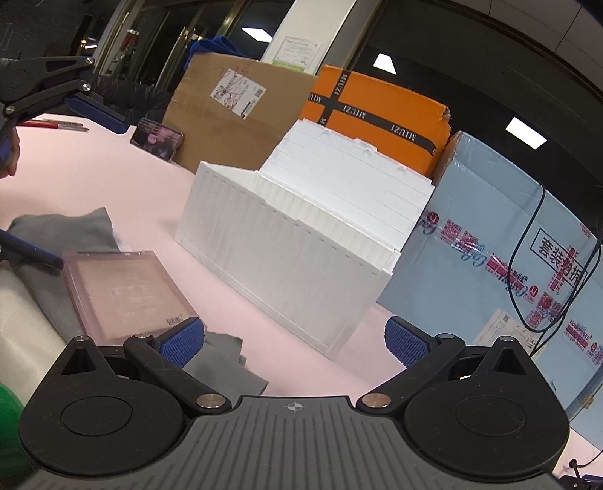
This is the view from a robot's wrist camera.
Prompt: Distance of point 187,37 from camera < 5 metres? Reply YES or NO.
Response: YES

Prompt: In the actual world, point 198,267 is how far from point 355,304?
Response: 0.16 metres or so.

Prompt: How far away does point 229,35 sit from the point where this was shot?
Response: About 2.44 metres from the camera.

Prompt: I'm trying to tell which is farther from the camera, point 120,62 or point 198,267.
Response: Point 120,62, by depth.

Prompt: Looking at this photo, what's the depth of point 499,120?
Response: Roughly 2.51 metres.

Prompt: What's the distance from my viewpoint to point 355,304?
Response: 0.22 metres, roughly.

Prompt: In this photo, does point 425,195 lie less than 0.4 metres from the point the shot was taken from? Reply YES or NO.
Response: YES

Prompt: Quick check: how far is point 229,35 from point 499,120?
Response: About 3.39 metres apart.

